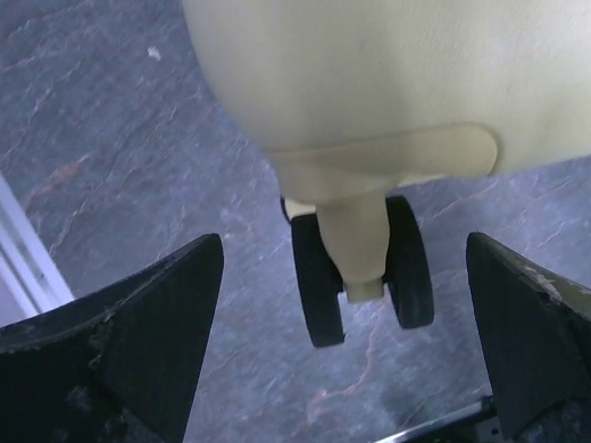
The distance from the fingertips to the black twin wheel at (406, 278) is 3.1 cm.
